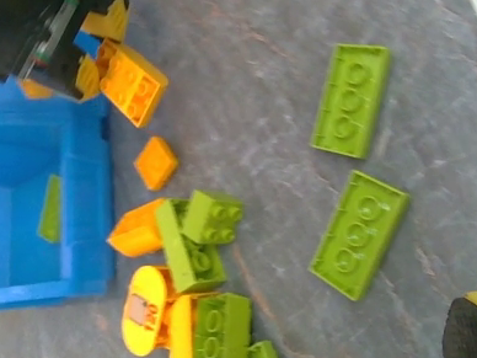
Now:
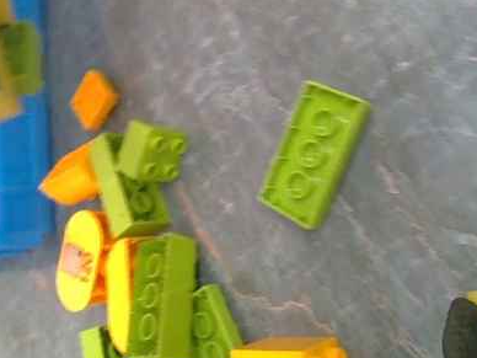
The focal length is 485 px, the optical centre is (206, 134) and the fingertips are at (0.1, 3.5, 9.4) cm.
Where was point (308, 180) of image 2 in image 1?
[353, 257]
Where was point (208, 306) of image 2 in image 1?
out of view
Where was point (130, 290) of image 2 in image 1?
[192, 342]
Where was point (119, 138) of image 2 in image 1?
[183, 204]
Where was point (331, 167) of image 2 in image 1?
[374, 248]
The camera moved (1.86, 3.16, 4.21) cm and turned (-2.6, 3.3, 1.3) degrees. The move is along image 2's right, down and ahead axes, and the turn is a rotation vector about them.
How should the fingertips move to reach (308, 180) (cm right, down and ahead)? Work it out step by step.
Same point in image 1: (353, 257)
Lens distortion: small
Without the rotation = (353, 257) rotated by (2.6, -3.3, -1.3) degrees = (324, 229)
Disparity in y = 229 − 180 = 49 px
Pixels from centre = 229 − 134 = 95 px
Depth = (focal length × move down − pixels from centre × move ahead) / disparity = (485 × 3.16 − 95 × 4.21) / 49 = (1532.6 − 399.95) / 49 = 1132.65 / 49 = 23.1 cm
Right of the camera = (x − centre x) × depth / focal length = (308 − 206) × 23.1 / 485 = 4.9 cm
Down from the camera = (y − centre y) × depth / focal length = (180 − 134) × 23.1 / 485 = 2.2 cm
Offset = (right, down, depth) − fingertips = (4.9, 2.2, 23.1) − (0.1, 3.5, 9.4) = (4.8, -1.3, 13.7) cm
Between the fingers? no
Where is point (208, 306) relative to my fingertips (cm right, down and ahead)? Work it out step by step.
Same point in image 1: out of view, so can't triangulate
Depth ≈ 26.1 cm
Right of the camera = (x − centre x) × depth / focal length = (208 − 206) × 26.1 / 485 = 0.1 cm
Down from the camera = (y − centre y) × depth / focal length = (306 − 134) × 26.1 / 485 = 9.3 cm
Offset = (right, down, depth) − fingertips = (0.1, 9.3, 26.1) − (0.1, 3.5, 9.4) = (0.0, 5.8, 16.7) cm
Between the fingers? no
